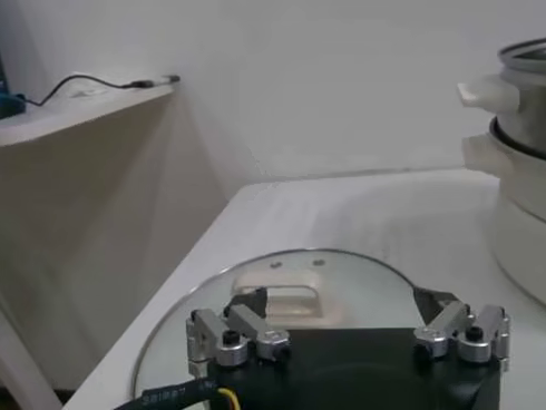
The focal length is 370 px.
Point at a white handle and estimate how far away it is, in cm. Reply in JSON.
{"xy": [488, 93], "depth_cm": 31.3}
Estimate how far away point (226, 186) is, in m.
0.755
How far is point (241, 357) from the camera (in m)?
0.155
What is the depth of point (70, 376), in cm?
106.5
